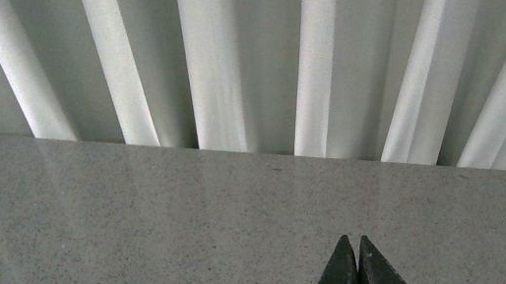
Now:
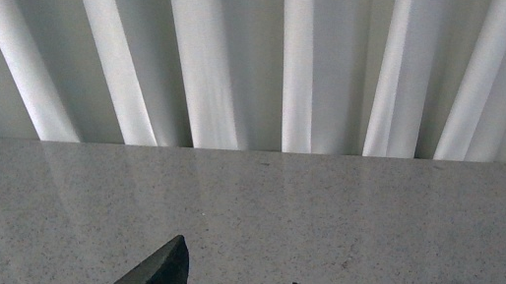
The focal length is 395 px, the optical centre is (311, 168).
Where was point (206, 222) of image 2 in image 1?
[213, 238]
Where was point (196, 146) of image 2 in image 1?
[202, 148]
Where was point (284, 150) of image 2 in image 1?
[297, 154]
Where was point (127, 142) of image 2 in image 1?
[128, 142]
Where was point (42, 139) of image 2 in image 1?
[36, 136]
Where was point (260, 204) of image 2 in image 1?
[272, 217]
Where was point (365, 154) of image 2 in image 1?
[385, 160]
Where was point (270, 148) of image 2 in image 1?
[281, 150]
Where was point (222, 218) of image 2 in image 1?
[231, 233]
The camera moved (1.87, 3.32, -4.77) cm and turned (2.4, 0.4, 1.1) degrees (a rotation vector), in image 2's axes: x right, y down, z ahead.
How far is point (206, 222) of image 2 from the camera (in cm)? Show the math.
Match in image 1: (213, 238)
Lens distortion: small
Without the rotation = (213, 238) rotated by (-2.4, -0.4, -1.1) degrees = (211, 257)
Parallax in y = 257 − 222 = 35 px
Pixels from centre = 257 − 168 = 89 px
Depth = (focal length × move down − pixels from centre × move ahead) ÷ parallax = (395 × 3.32 − 89 × (-4.77)) ÷ 35 = (1311.4 − (-424.53)) ÷ 35 = 1735.93 ÷ 35 = 49.6 cm
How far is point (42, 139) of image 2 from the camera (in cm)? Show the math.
Match in image 1: (36, 136)
Lens distortion: small
Without the rotation = (36, 136) rotated by (-2.4, -0.4, -1.1) degrees = (32, 158)
Parallax in y = 158 − 139 = 19 px
Pixels from centre = 158 − 168 = -10 px
Depth = (focal length × move down − pixels from centre × move ahead) ÷ parallax = (395 × 3.32 − (-10) × (-4.77)) ÷ 19 = (1311.4 − 47.7) ÷ 19 = 1263.7 ÷ 19 = 66.5 cm
